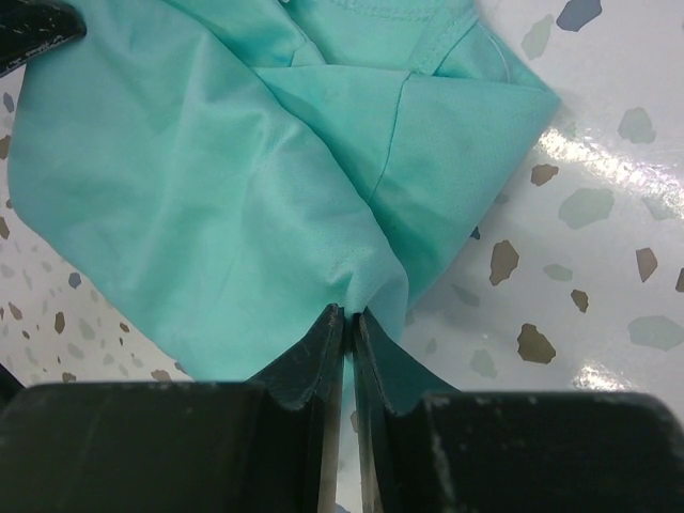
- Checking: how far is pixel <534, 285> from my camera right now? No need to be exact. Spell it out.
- nineteen centimetres
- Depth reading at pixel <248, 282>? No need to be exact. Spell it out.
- twenty centimetres
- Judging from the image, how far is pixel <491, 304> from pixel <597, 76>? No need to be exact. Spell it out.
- ten centimetres
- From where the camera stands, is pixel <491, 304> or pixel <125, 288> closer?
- pixel <491, 304>
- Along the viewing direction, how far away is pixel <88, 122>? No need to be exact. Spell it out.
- twenty-two centimetres
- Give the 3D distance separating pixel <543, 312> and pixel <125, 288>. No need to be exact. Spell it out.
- twenty-three centimetres
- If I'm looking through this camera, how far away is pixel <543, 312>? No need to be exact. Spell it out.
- nineteen centimetres
